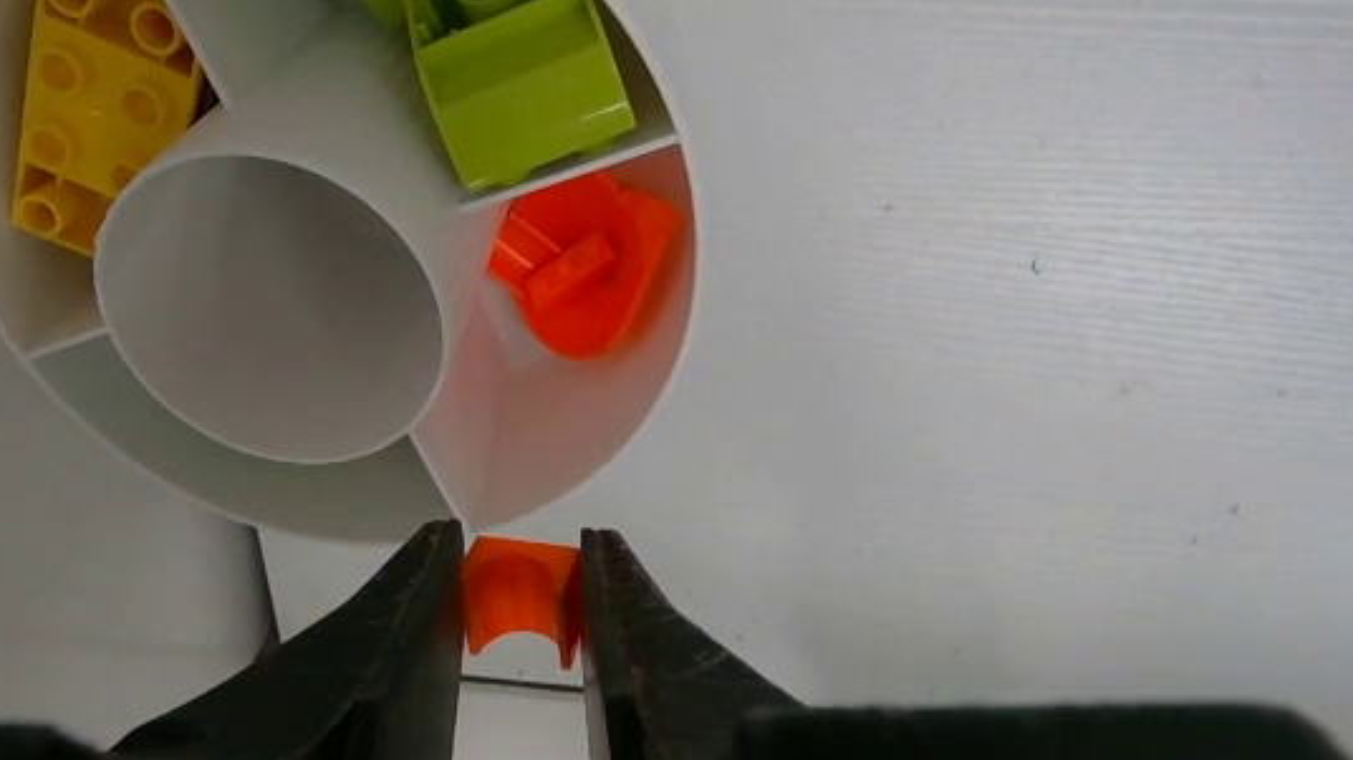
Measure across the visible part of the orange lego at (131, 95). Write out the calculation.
Actual span ≈ 3.3 cm
Endpoints: (26, 83), (196, 103)
Span in pixels = √((196 − 26)² + (103 − 83)²) = 171 px
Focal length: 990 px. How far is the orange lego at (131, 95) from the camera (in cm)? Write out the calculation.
Distance from the camera = focal length × actual span ÷ span in pixels = 990 × 3.3 ÷ 171 = 19.1 cm
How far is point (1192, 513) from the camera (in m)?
0.316
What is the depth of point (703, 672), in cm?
8.7
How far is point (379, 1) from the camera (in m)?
0.188
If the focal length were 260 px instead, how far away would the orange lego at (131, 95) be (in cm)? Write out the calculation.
Distance from the camera = focal length × actual span ÷ span in pixels = 260 × 3.3 ÷ 171 = 5.0 cm
